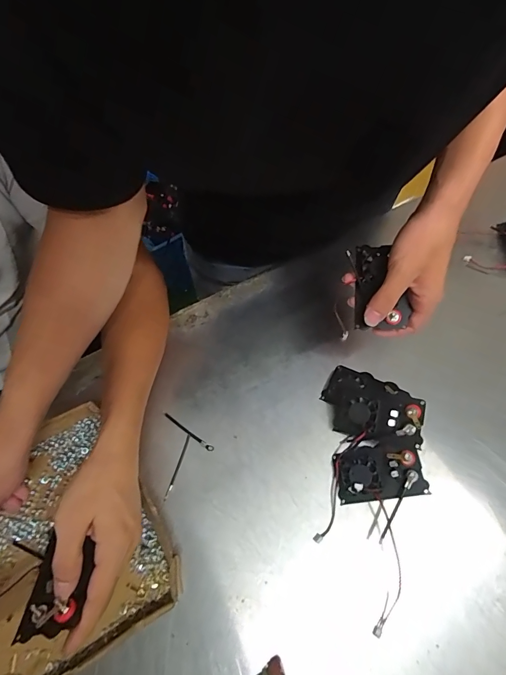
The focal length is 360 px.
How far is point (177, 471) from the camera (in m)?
0.408
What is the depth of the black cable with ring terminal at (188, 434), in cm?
42.9
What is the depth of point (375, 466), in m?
0.387
